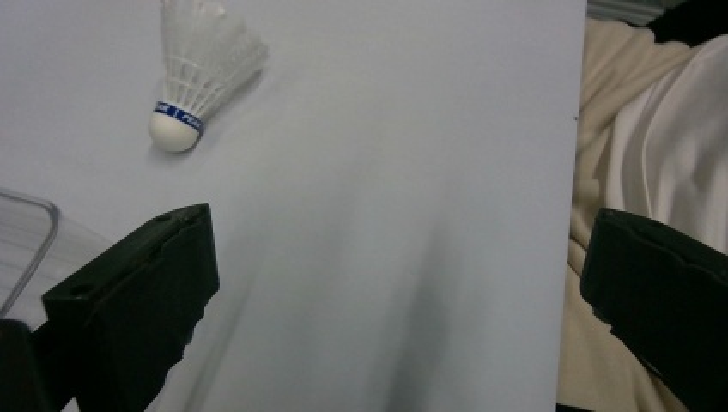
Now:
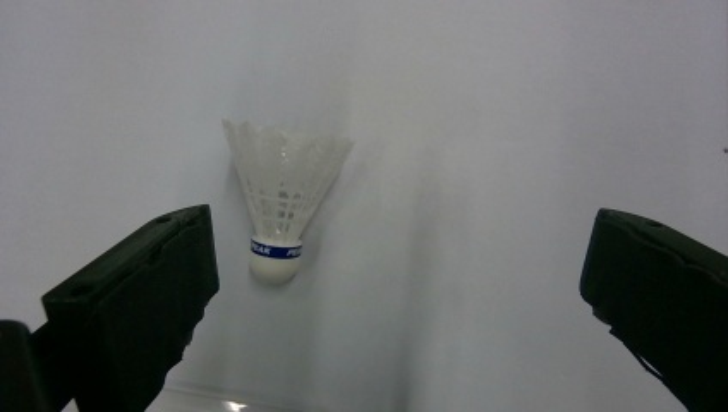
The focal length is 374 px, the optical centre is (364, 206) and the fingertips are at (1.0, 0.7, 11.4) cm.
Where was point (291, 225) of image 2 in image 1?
[200, 96]
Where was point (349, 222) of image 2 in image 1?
[252, 123]
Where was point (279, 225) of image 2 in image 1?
[189, 92]
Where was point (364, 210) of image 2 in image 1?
[268, 117]
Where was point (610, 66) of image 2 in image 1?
[493, 49]
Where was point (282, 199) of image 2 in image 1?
[203, 68]
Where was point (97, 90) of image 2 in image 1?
out of view
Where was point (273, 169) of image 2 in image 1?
[205, 36]
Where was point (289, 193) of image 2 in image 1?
[211, 64]
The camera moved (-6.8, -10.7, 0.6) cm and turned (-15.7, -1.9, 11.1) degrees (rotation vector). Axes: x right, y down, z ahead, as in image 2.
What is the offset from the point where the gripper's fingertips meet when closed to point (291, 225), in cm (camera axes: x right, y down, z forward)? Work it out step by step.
In image 1: (200, 96)
Lens distortion: small
With the camera's turn undone = (200, 96) rotated by (15.7, 1.9, -11.1) degrees = (166, 13)
Disparity in y = 13 − 225 = -212 px
Pixels from centre = 13 − 206 = -193 px
Depth = (focal length × move down − pixels from centre × move ahead) ÷ disparity = (374 × (-10.7) − (-193) × 0.6) ÷ (-212) = (-4001.8 − (-115.8)) ÷ (-212) = -3886 ÷ (-212) = 18.3 cm
Right of the camera = (x − centre x) × depth ÷ focal length = (291 − 364) × 18.3 ÷ 374 = -3.6 cm
Down from the camera = (y − centre y) × depth ÷ focal length = (225 − 206) × 18.3 ÷ 374 = 0.9 cm
From the fingertips = (right, down, depth) − fingertips = (-3.6, 0.9, 18.3) − (1.0, 0.7, 11.4) = (-4.6, 0.2, 6.9) cm
Would the fingertips close on that exact spot? no
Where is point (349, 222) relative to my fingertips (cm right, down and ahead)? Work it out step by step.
In image 1: (252, 123)
Lens distortion: small
With the camera's turn undone = (252, 123) rotated by (15.7, 1.9, -11.1) degrees = (230, 33)
Disparity in y = 33 − 222 = -189 px
Pixels from centre = 33 − 206 = -173 px
Depth = (focal length × move down − pixels from centre × move ahead) ÷ disparity = (374 × (-10.7) − (-173) × 0.6) ÷ (-189) = (-4001.8 − (-103.8)) ÷ (-189) = -3898 ÷ (-189) = 20.6 cm
Right of the camera = (x − centre x) × depth ÷ focal length = (349 − 364) × 20.6 ÷ 374 = -0.8 cm
Down from the camera = (y − centre y) × depth ÷ focal length = (222 − 206) × 20.6 ÷ 374 = 0.9 cm
From the fingertips = (right, down, depth) − fingertips = (-0.8, 0.9, 20.6) − (1.0, 0.7, 11.4) = (-1.8, 0.2, 9.2) cm
Would the fingertips close on that exact spot? no
